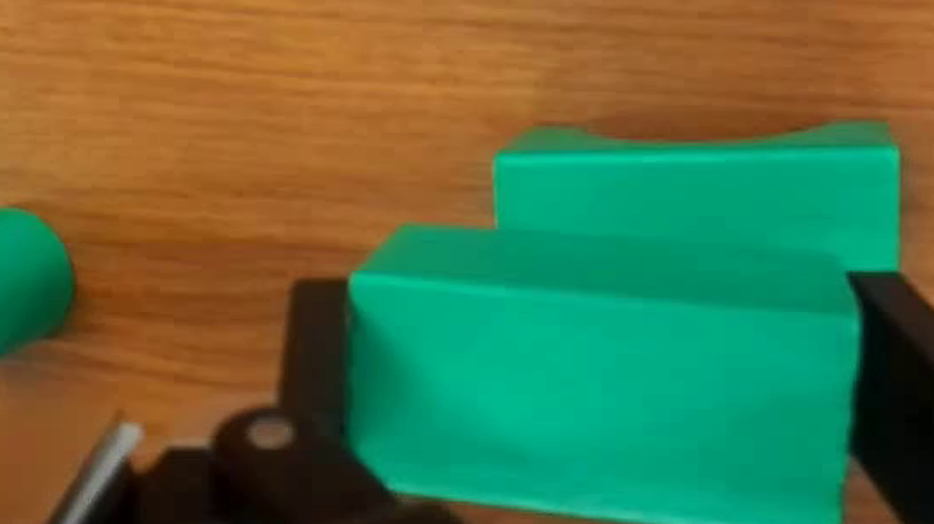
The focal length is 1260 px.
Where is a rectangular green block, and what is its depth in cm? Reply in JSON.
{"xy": [597, 376], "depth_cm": 16.4}
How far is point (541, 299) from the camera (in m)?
0.164
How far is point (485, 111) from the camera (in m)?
0.251
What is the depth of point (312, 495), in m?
0.109
